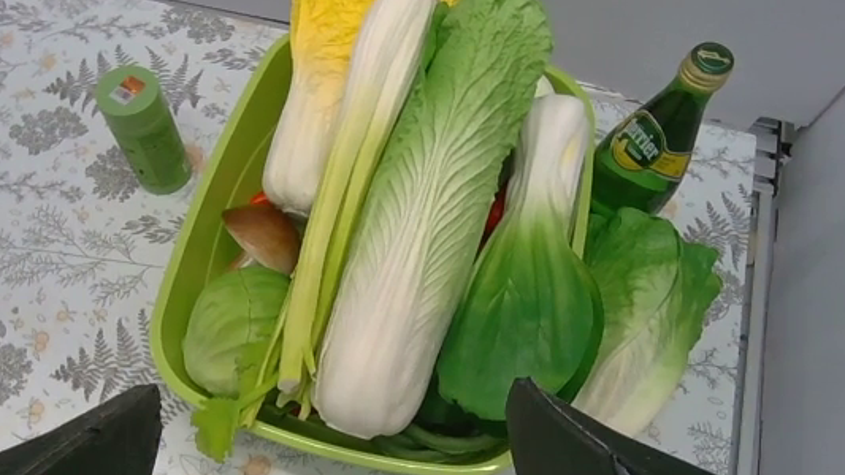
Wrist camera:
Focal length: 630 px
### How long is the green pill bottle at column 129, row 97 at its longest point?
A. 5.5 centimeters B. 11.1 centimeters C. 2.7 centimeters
B

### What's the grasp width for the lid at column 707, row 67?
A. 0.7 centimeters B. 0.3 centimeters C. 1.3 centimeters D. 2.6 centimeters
D

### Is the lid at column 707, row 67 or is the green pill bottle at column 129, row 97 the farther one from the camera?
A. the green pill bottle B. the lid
A

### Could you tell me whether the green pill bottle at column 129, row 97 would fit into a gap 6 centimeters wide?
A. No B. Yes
B

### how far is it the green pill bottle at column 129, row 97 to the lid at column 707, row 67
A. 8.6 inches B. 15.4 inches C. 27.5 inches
B

